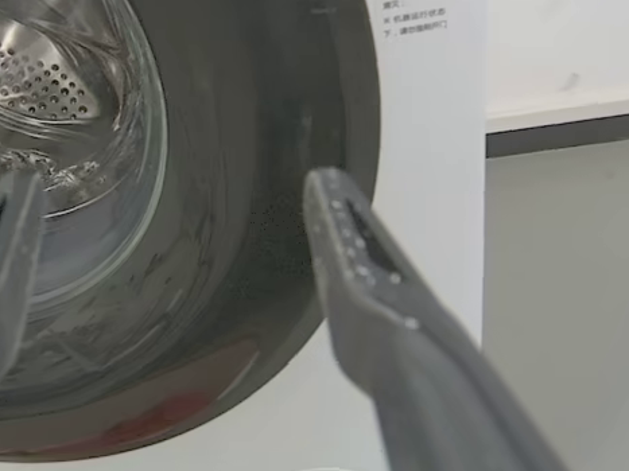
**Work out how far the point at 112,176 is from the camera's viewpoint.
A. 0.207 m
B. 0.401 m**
B. 0.401 m

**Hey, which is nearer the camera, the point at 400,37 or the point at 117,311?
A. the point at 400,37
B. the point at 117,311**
A. the point at 400,37

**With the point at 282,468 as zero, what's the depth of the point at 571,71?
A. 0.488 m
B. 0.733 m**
A. 0.488 m

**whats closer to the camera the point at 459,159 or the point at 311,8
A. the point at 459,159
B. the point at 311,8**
B. the point at 311,8

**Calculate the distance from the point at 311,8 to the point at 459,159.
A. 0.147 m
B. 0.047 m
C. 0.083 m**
A. 0.147 m

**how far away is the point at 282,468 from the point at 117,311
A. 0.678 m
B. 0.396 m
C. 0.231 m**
C. 0.231 m

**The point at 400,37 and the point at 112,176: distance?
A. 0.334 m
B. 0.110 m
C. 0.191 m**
C. 0.191 m

